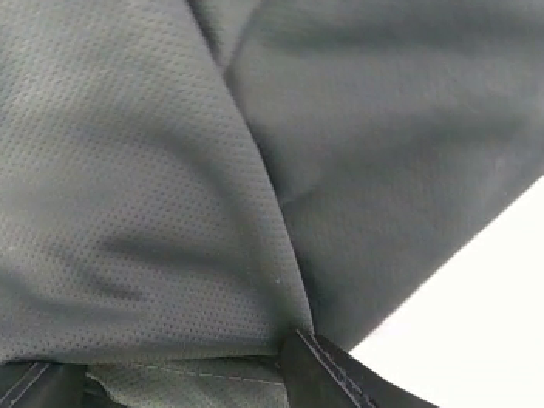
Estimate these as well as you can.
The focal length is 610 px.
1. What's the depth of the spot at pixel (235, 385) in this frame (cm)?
13.6 cm
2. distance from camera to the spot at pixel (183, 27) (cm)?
10.9 cm
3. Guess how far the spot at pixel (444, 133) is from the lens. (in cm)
13.2 cm
